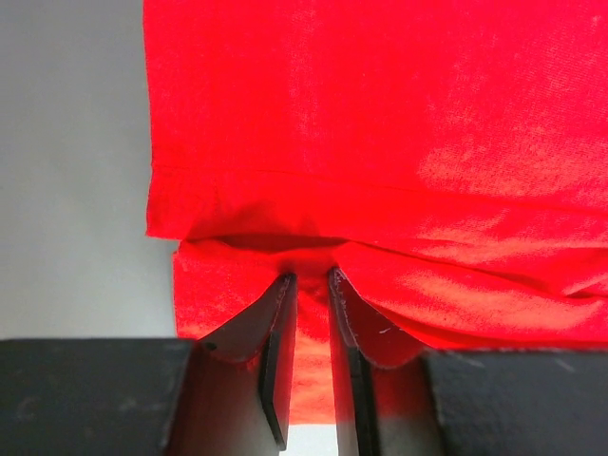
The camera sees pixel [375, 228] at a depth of 13 cm.
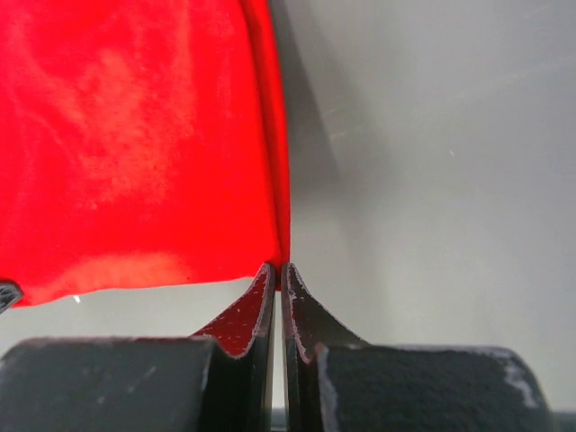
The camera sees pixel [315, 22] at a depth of 17 cm.
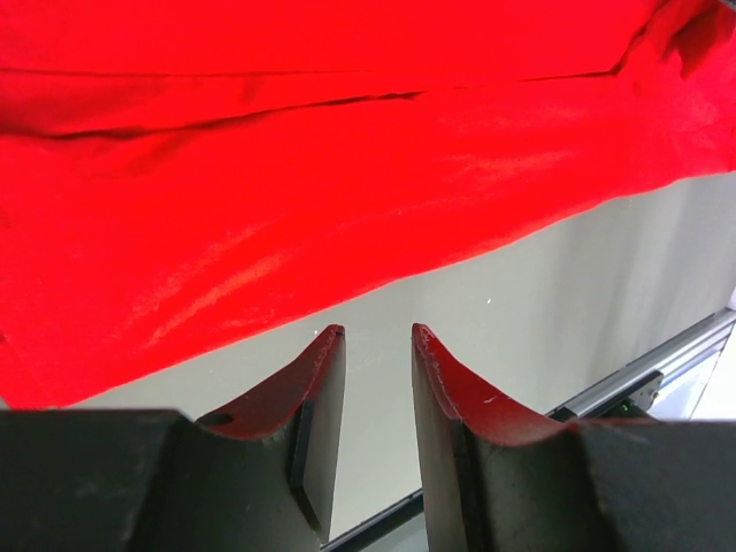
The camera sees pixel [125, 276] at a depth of 20 cm.
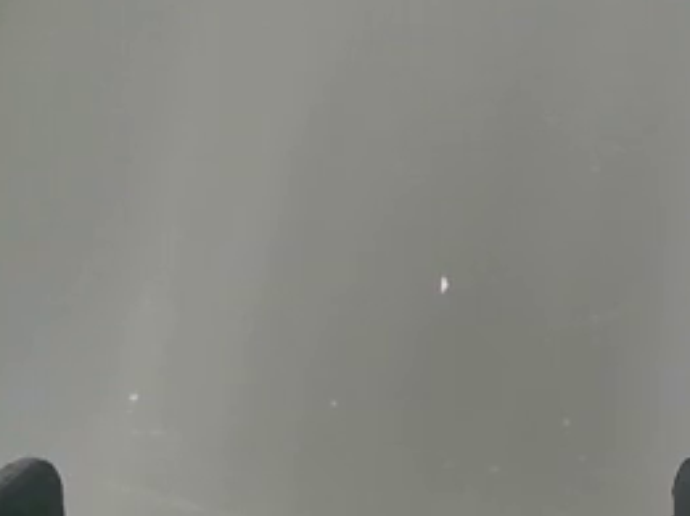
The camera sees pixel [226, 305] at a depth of 48 cm.
